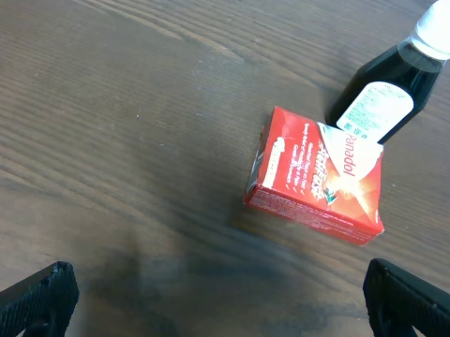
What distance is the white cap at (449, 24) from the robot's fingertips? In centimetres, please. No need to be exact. roughly 20 centimetres
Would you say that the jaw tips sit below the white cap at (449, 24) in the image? Yes.
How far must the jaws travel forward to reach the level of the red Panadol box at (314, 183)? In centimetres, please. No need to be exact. 10 centimetres ahead.
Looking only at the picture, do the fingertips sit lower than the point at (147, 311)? No.
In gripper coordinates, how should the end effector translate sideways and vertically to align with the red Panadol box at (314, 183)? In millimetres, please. The alignment correction needed for the red Panadol box at (314, 183) in gripper coordinates is 66 millimetres to the right and 22 millimetres down.
